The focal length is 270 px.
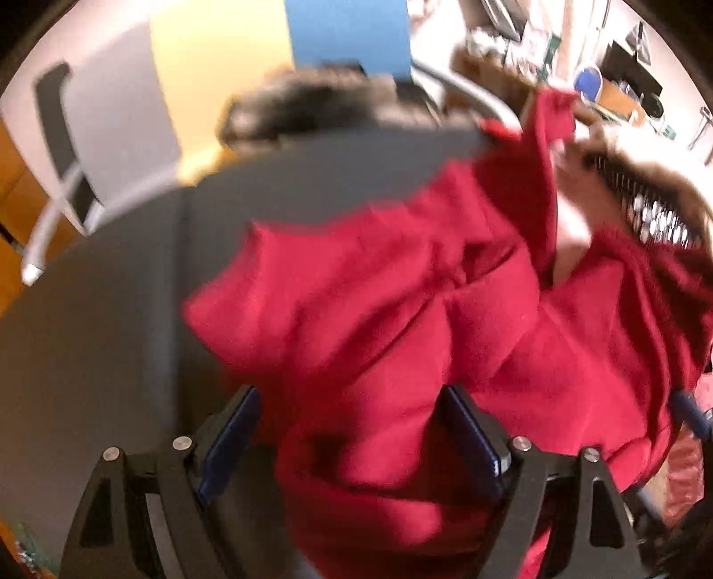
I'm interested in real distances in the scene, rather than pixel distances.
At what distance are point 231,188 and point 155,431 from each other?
0.200 metres

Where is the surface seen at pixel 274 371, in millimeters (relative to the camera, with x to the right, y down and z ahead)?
(-37, 31, 129)

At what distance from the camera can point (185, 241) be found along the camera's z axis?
0.186m

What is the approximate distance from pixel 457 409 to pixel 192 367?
147 millimetres

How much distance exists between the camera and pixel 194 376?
144mm

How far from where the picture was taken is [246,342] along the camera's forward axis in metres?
0.133

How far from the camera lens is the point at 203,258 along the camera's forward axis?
179 mm

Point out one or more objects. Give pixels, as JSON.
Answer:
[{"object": "smooth dark counter", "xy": [111, 289]}]

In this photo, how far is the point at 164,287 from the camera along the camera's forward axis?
0.168m

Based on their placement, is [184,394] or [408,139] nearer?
[184,394]

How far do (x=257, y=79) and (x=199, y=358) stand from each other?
1.880 feet

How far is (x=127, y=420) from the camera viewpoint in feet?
0.412

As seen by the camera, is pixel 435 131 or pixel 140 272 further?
pixel 435 131

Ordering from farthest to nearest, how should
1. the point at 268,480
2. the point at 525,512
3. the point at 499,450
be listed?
1. the point at 268,480
2. the point at 499,450
3. the point at 525,512

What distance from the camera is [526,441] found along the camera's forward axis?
0.065 meters

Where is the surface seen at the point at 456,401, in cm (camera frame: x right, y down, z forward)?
(3.9, 3.4, 9.0)

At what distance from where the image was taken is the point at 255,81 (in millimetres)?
400

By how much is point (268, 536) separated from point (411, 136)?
33.1cm
